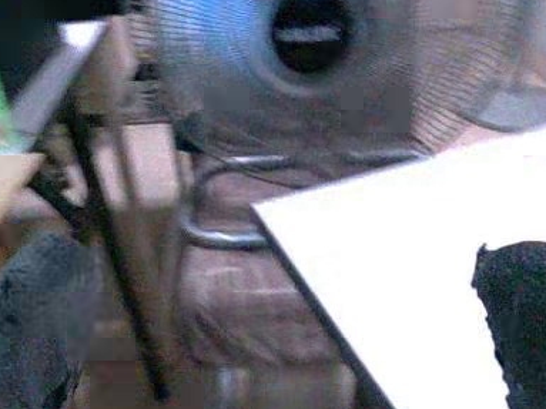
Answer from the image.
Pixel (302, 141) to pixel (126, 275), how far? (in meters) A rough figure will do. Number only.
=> 0.34
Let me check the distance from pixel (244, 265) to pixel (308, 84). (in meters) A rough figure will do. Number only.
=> 0.24
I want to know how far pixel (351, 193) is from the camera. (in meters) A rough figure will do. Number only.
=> 0.38
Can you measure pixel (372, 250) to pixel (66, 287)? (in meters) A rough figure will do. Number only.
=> 0.26
